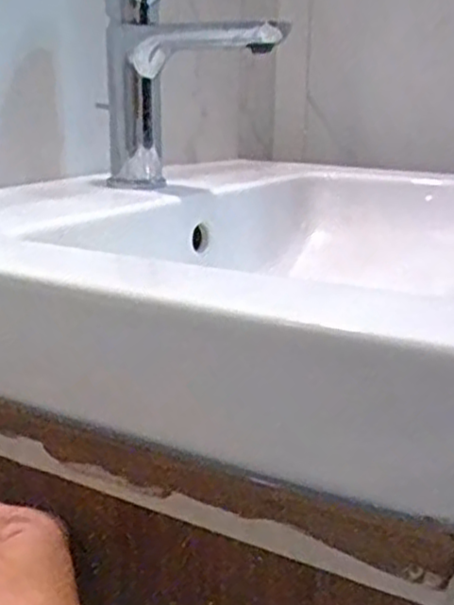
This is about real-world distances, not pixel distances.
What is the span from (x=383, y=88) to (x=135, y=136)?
42.5 cm

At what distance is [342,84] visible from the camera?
0.936m

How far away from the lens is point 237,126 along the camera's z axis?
942 mm

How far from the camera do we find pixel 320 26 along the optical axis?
0.924 meters

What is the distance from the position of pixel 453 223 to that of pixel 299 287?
0.525ft

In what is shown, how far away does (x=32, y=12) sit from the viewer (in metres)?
0.621

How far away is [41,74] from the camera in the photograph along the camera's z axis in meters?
0.644

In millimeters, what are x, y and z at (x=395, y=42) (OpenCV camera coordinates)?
(193, -298, 877)

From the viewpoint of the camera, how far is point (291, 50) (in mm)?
948

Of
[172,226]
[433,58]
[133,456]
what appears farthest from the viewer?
[433,58]

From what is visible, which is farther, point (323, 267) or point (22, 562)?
point (323, 267)

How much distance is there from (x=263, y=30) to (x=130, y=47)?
119mm

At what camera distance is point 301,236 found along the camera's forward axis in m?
0.773

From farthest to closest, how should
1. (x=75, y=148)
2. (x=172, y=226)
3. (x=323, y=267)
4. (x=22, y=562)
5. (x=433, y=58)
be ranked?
(x=433, y=58)
(x=323, y=267)
(x=75, y=148)
(x=172, y=226)
(x=22, y=562)

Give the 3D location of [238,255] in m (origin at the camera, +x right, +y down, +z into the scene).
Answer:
(0.010, -0.042, 0.685)

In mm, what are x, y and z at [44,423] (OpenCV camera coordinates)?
(-90, 60, 367)

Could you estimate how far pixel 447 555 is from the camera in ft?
0.870

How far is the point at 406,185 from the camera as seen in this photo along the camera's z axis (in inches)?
30.62

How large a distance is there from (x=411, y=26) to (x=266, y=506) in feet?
2.335

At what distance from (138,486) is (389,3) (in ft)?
2.337

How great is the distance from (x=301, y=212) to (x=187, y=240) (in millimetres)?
199

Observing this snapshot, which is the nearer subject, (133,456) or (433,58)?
(133,456)

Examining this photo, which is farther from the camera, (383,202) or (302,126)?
(302,126)
